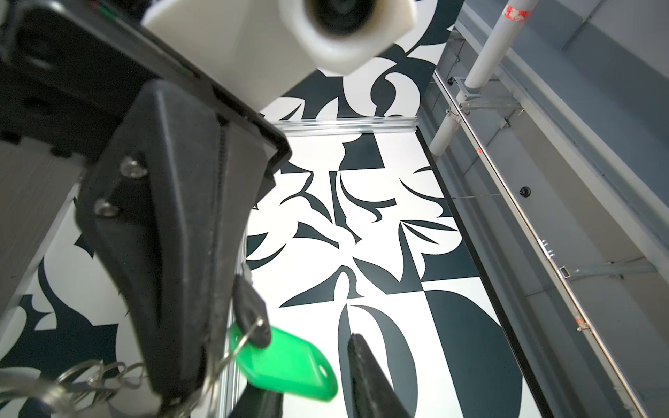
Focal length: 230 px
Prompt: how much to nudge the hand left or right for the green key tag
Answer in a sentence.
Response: The lateral move that lines the hand up with the green key tag is 0.008m to the left.

